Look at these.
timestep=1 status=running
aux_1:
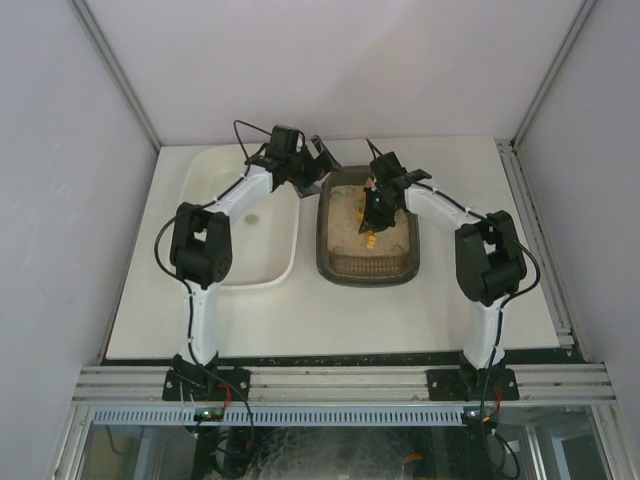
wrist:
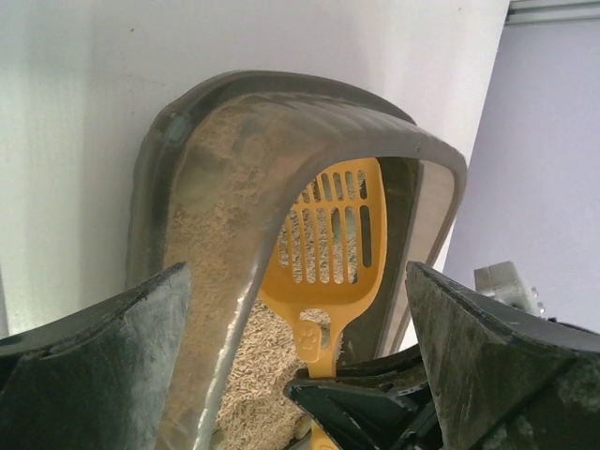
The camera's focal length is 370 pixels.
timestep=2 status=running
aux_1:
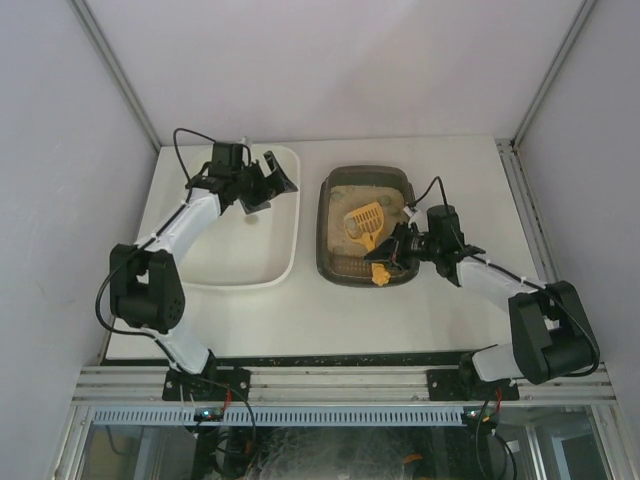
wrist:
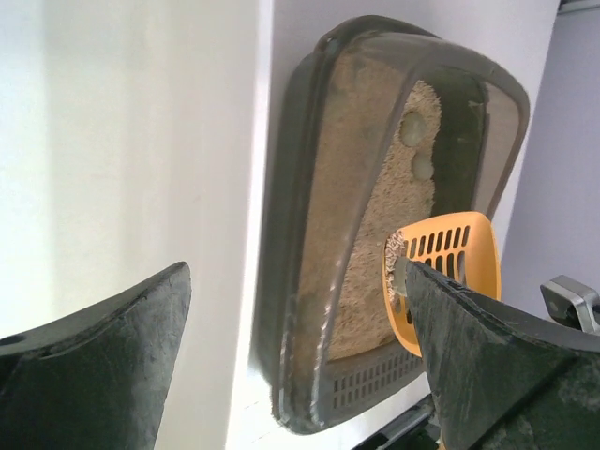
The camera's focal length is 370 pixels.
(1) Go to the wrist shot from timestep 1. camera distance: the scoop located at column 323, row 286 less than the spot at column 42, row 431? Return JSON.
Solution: {"value": false}
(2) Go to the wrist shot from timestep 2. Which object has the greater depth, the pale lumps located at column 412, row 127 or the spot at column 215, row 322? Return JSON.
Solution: {"value": "pale lumps located at column 412, row 127"}
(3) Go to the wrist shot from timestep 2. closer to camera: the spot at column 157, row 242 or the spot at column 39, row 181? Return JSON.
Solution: {"value": "spot at column 39, row 181"}
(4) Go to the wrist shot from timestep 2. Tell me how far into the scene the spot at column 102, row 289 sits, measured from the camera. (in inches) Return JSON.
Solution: {"value_in": 9.4}
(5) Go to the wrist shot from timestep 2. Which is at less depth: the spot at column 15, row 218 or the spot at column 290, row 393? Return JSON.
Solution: {"value": "spot at column 15, row 218"}
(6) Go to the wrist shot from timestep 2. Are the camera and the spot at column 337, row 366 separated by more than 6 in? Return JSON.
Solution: {"value": true}
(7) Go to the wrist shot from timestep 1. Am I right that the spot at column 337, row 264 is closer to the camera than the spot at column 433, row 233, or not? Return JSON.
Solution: {"value": true}
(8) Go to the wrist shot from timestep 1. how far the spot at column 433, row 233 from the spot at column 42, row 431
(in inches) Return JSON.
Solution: {"value_in": 11.6}
